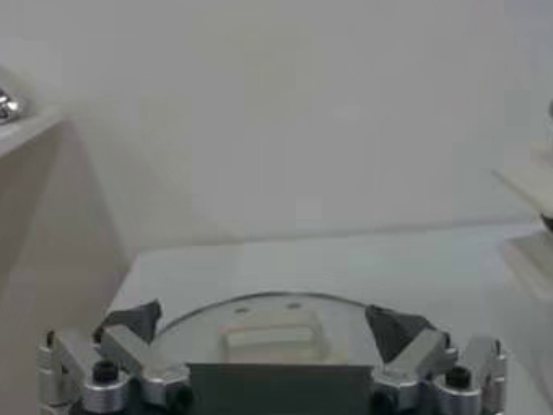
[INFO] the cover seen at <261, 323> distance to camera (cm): 43
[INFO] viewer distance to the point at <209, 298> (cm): 60
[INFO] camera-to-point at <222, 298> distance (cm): 59
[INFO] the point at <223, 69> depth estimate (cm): 64
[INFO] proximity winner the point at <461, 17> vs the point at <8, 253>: point at <461, 17>
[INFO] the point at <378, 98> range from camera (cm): 65
